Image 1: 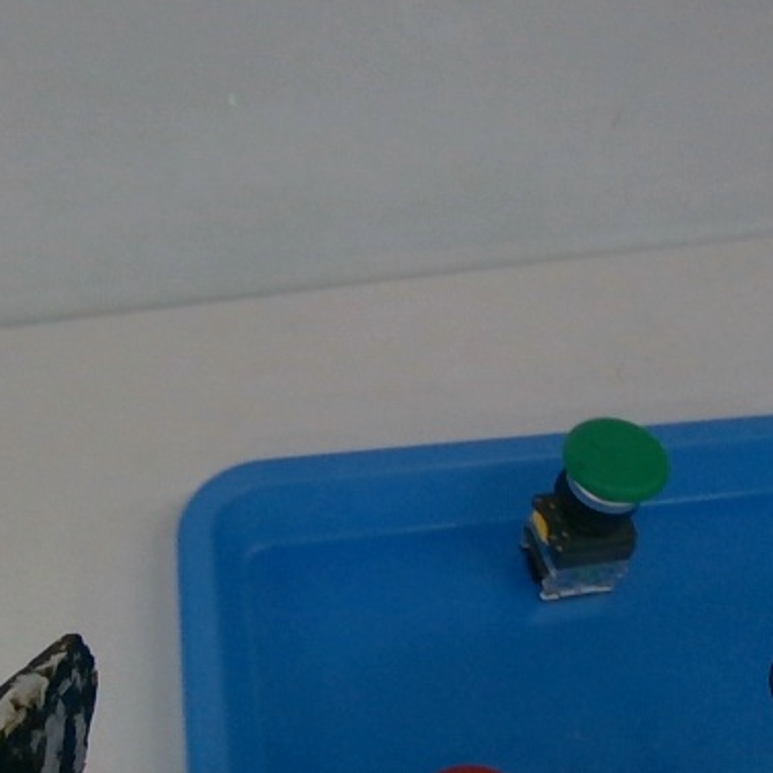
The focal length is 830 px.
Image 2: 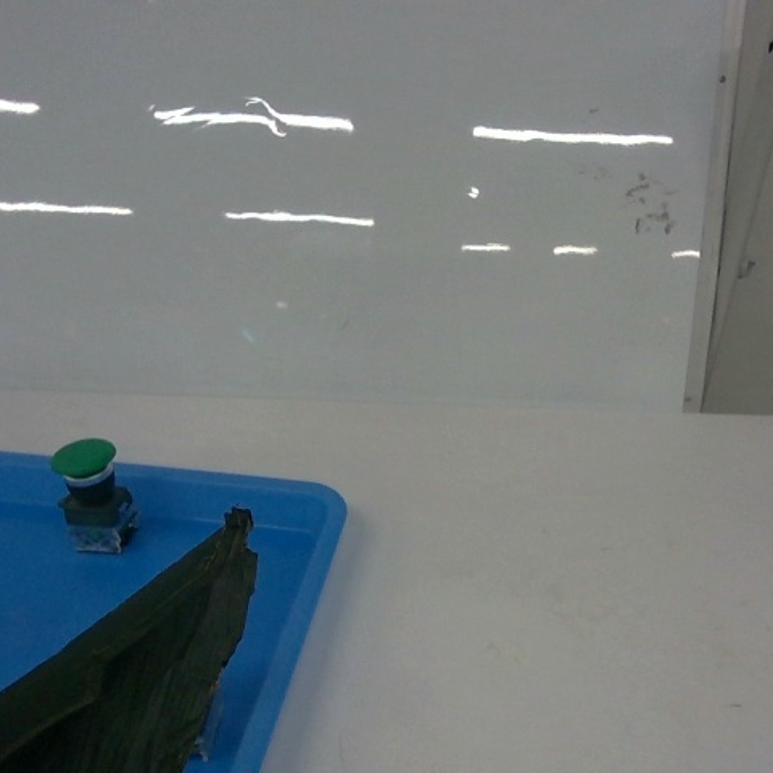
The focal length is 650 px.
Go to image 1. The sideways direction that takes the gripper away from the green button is left.
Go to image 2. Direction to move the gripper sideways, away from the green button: right.
